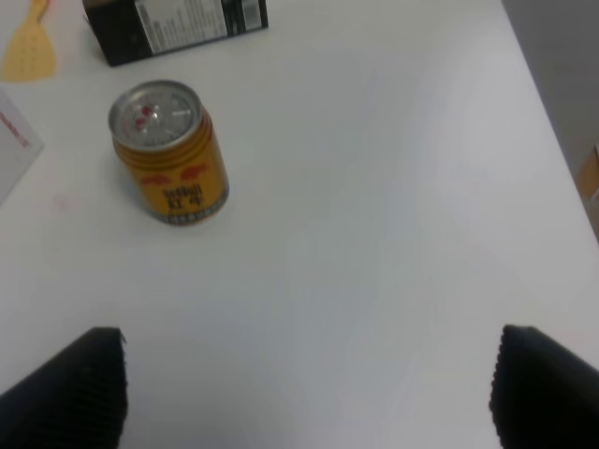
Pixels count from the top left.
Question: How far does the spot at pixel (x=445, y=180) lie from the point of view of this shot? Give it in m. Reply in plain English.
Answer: The spot at pixel (x=445, y=180) appears at a camera distance of 0.441 metres.

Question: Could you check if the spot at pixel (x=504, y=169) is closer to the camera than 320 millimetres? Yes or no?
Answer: no

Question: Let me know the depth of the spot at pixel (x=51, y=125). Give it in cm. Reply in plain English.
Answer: In camera coordinates, the spot at pixel (x=51, y=125) has a depth of 48.6 centimetres.

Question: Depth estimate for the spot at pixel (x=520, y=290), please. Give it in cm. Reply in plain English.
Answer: The camera sees the spot at pixel (x=520, y=290) at a depth of 38.8 centimetres.

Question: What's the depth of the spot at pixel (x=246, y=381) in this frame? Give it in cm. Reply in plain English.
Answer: In camera coordinates, the spot at pixel (x=246, y=381) has a depth of 36.2 centimetres.

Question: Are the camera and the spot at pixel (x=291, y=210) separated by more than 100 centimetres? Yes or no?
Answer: no

